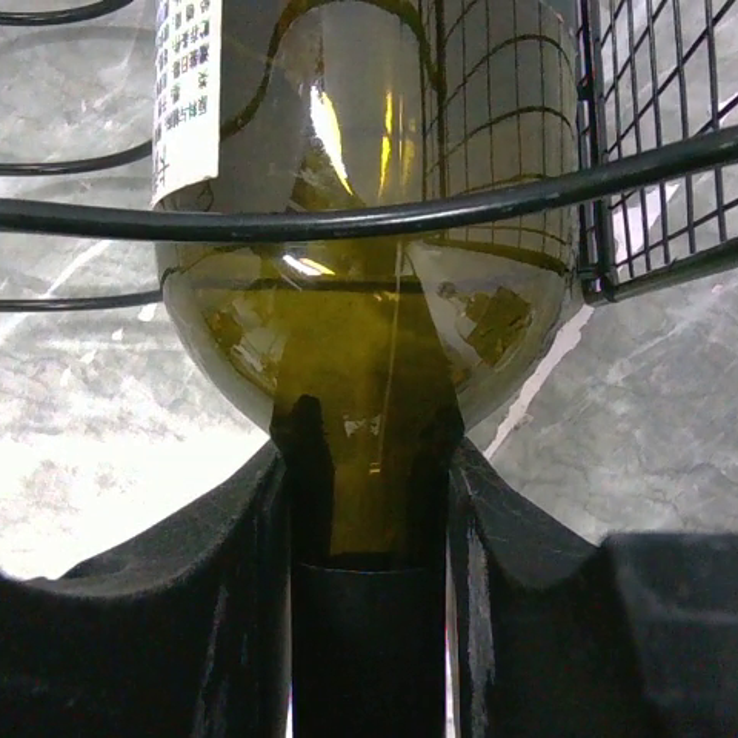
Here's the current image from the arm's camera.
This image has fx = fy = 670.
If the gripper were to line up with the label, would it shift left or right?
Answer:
To grasp the label, the jaws have to slide left.
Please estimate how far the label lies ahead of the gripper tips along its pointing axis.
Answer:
Depth-wise, along the approach, the label lies in front of the fingers by 0.8 cm.
